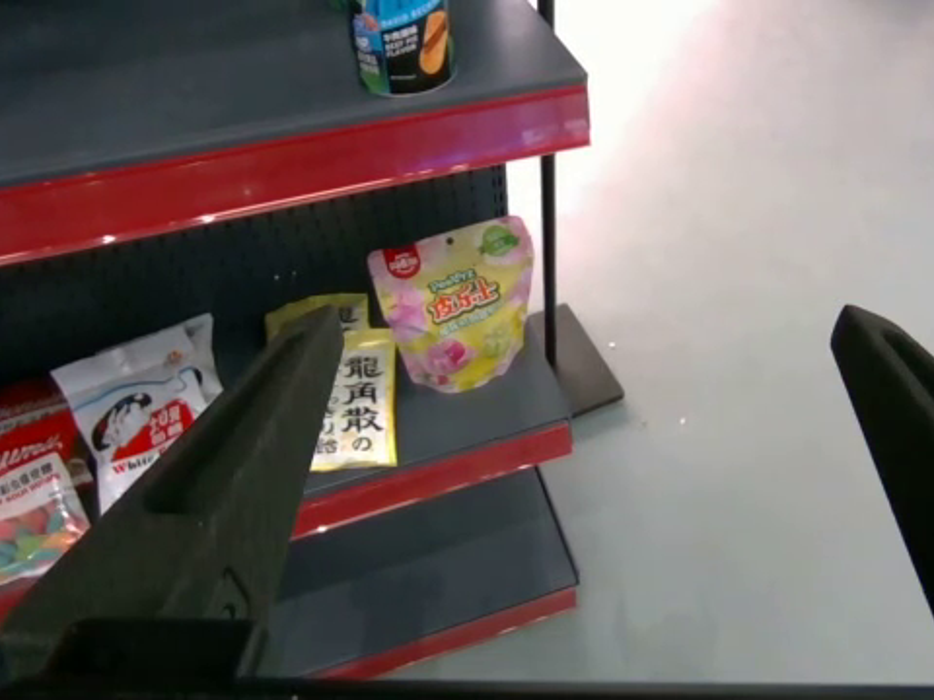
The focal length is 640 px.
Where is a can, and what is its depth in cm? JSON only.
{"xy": [401, 69], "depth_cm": 40.4}
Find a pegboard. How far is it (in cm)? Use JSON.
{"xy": [16, 319], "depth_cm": 77.3}
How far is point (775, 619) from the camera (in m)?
1.181
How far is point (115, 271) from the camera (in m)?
0.784
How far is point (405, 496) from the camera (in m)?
0.739
